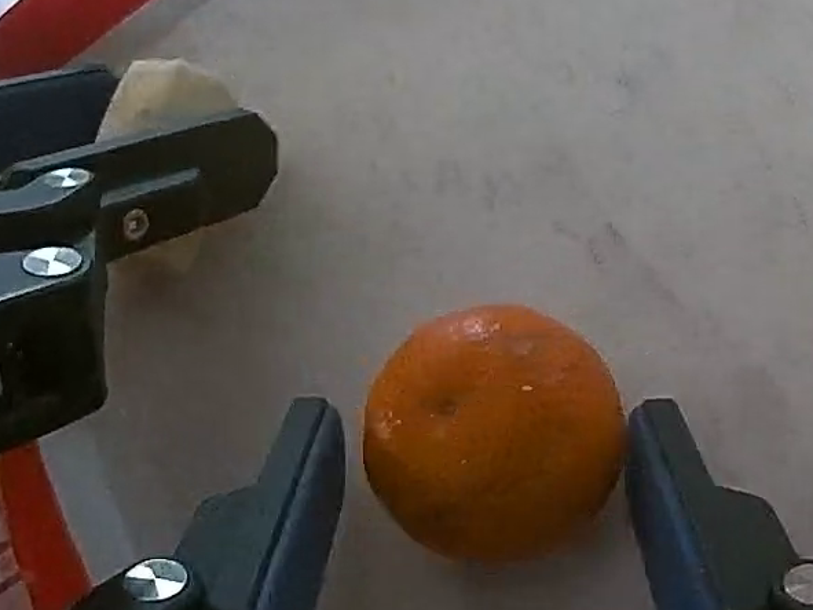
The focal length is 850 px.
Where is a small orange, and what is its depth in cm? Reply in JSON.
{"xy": [491, 419], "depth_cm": 9.8}
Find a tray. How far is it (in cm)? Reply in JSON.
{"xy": [782, 3], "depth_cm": 16.1}
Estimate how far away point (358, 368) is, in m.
0.146
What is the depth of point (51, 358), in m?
0.080
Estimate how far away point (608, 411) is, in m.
0.106
